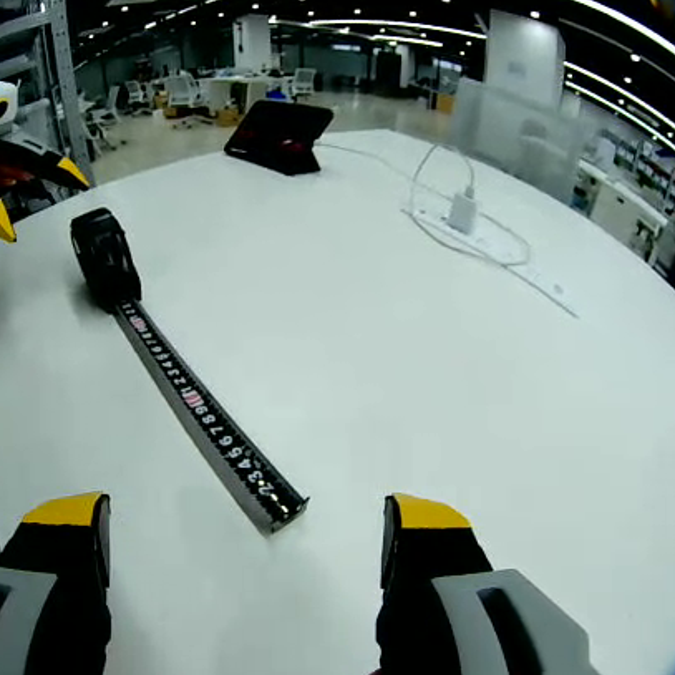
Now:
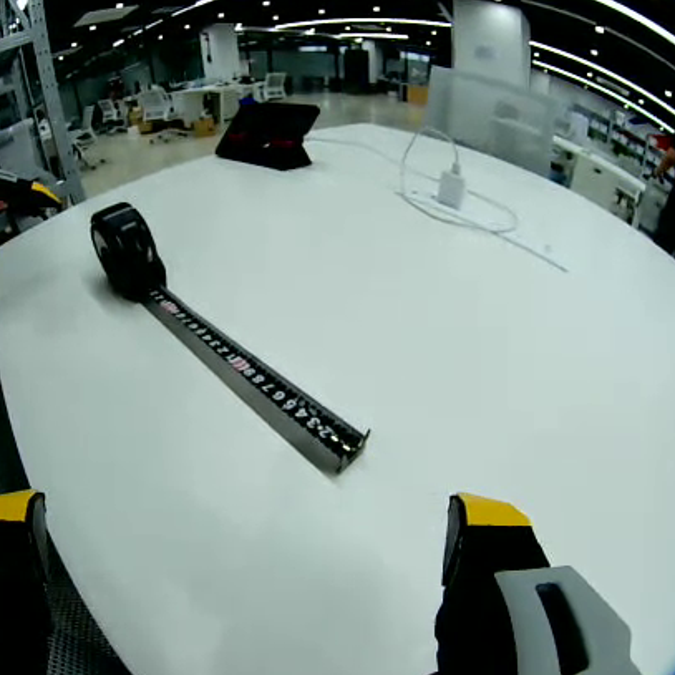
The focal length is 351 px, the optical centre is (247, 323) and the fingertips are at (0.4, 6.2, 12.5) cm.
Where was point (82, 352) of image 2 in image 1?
[49, 364]
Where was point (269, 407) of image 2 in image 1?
[213, 452]
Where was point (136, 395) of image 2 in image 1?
[91, 417]
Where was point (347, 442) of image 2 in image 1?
[286, 503]
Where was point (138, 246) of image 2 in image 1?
[110, 258]
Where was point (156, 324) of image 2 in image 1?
[124, 340]
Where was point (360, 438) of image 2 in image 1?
[300, 502]
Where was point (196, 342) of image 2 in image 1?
[156, 368]
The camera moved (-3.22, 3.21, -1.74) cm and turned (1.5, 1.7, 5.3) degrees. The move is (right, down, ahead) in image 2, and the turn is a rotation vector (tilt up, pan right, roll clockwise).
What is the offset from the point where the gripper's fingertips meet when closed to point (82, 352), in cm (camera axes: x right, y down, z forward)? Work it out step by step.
Same point in image 1: (49, 364)
Lens distortion: too large to triangulate
Depth by eye ≈ 27.8 cm
Right of the camera ≈ -14.2 cm
Down from the camera ≈ 2.5 cm
From the fingertips = (right, down, depth) - fingertips = (-14.2, 2.5, 27.8) - (0.4, 6.2, 12.5) = (-14.6, -3.7, 15.3) cm
Would the fingertips close on that exact spot? no
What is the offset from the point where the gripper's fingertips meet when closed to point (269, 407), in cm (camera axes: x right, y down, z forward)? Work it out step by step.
Same point in image 1: (213, 452)
Lens distortion: too large to triangulate
Depth by eye ≈ 21.7 cm
Right of the camera = (x - centre x) × depth / focal length = (269 - 247) × 21.7 / 351 = 1.4 cm
Down from the camera = (y - centre y) × depth / focal length = (407 - 323) × 21.7 / 351 = 5.2 cm
From the fingertips = (right, down, depth) - fingertips = (1.4, 5.2, 21.7) - (0.4, 6.2, 12.5) = (1.0, -1.0, 9.2) cm
Would the fingertips close on that exact spot? no
